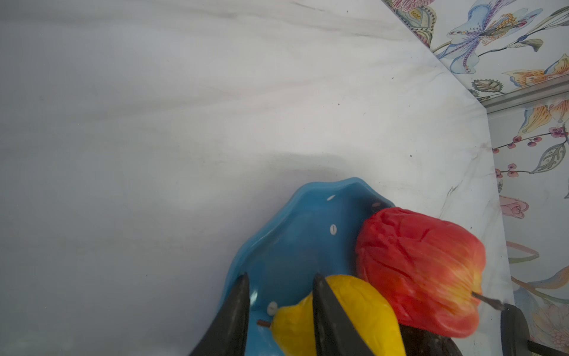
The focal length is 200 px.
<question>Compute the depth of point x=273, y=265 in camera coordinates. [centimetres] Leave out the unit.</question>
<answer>11.8</answer>
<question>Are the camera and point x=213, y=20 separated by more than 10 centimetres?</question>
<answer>yes</answer>
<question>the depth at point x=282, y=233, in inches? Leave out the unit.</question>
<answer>4.9</answer>
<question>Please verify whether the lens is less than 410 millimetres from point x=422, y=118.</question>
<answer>yes</answer>
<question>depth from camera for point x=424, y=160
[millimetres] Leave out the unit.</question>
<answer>268</answer>
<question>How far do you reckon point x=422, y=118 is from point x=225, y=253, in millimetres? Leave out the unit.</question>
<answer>307</answer>
